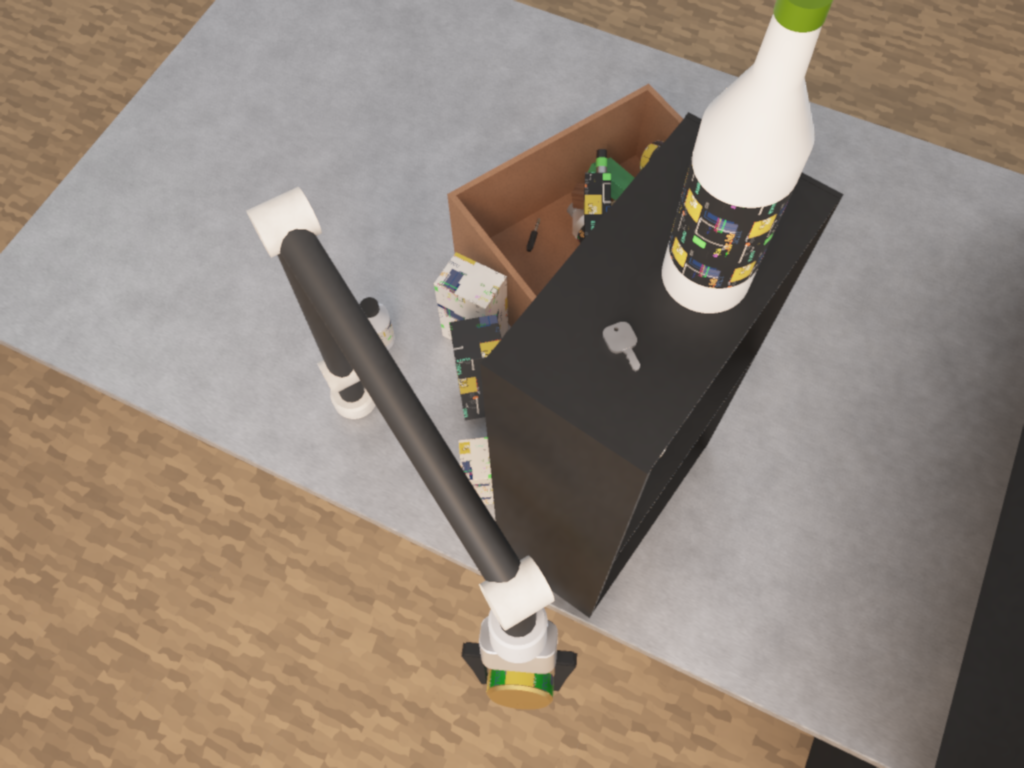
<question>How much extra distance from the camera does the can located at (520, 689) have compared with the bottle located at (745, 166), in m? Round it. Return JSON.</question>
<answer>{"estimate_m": 0.5}</answer>
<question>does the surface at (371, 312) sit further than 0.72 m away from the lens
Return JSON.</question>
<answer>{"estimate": true}</answer>
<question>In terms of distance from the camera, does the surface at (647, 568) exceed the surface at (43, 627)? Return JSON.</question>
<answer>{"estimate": false}</answer>
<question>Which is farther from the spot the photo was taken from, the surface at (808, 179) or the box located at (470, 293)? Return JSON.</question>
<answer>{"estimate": "box located at (470, 293)"}</answer>
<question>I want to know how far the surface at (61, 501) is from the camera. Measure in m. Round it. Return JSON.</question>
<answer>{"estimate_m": 2.0}</answer>
